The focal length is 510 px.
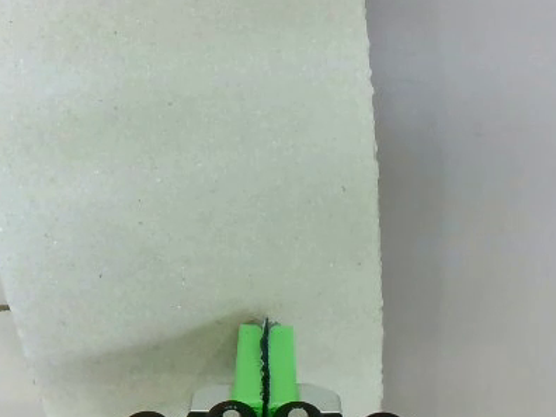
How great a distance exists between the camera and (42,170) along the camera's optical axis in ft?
0.425

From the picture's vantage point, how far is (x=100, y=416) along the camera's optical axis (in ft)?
0.493

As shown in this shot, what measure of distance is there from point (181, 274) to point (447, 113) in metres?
0.136

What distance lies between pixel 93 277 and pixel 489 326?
0.637 feet

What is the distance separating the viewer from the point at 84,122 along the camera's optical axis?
0.128 meters

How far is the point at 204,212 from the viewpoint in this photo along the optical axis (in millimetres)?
136

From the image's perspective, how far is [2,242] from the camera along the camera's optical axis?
0.133 metres

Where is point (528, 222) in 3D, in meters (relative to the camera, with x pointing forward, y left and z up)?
(0.224, -0.120, -0.006)

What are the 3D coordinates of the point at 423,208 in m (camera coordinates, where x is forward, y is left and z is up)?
(0.224, -0.065, 0.000)

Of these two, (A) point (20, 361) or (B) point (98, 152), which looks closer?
(B) point (98, 152)

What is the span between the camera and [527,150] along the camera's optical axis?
21.4cm

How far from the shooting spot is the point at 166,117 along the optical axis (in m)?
0.129

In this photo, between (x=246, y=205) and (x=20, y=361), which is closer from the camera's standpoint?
(x=246, y=205)

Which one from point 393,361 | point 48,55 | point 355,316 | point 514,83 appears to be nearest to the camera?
point 48,55

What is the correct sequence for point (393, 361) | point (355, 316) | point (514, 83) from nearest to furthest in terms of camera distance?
point (355, 316) < point (514, 83) < point (393, 361)

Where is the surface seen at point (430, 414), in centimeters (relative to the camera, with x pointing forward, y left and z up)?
(25.7, -8.5, -11.2)

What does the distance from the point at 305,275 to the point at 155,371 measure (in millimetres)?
55

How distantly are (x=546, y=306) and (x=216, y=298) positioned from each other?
0.185 meters

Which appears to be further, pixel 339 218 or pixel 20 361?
pixel 20 361

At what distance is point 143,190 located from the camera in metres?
0.134

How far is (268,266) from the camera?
14.1 centimetres

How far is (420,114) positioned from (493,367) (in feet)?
0.458

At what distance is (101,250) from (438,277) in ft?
0.523
